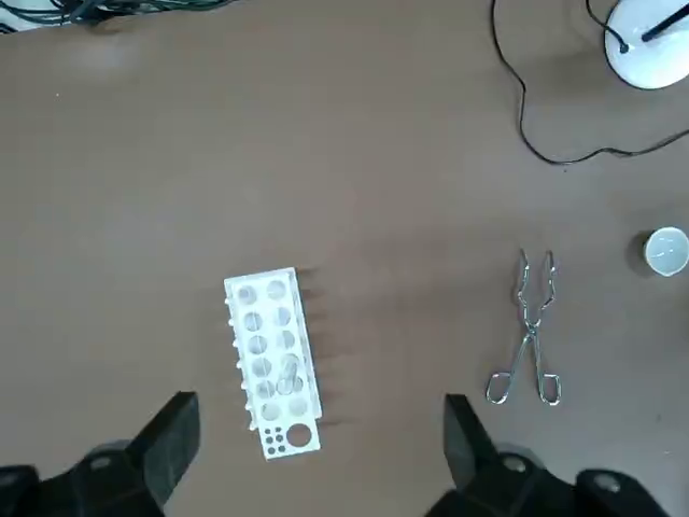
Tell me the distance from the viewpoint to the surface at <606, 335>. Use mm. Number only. 614
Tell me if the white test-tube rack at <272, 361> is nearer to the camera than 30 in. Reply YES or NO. YES
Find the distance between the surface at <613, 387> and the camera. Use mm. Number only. 620
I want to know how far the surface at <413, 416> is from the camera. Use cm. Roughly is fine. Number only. 61
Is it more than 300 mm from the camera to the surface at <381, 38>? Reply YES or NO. YES
